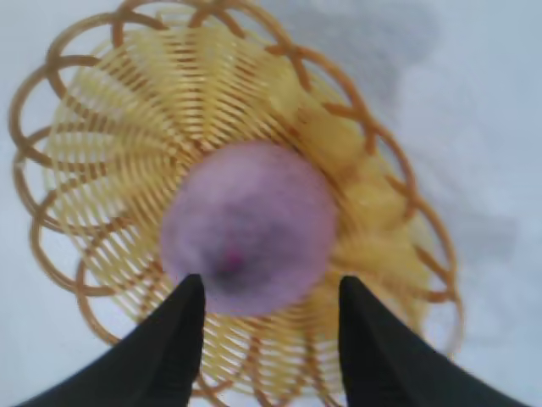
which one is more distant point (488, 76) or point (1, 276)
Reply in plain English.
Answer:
That's point (1, 276).
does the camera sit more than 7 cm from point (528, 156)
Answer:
yep
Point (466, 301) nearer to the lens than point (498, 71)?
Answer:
nope
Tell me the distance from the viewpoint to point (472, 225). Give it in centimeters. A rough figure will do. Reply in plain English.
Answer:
The depth is 18 cm.
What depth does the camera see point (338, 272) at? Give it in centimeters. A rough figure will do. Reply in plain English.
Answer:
Its depth is about 17 cm.
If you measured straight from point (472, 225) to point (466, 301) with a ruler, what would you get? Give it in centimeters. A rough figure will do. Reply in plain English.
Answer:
My estimate is 3 cm.
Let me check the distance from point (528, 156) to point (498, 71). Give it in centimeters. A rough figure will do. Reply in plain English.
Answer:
Looks like 3 cm.
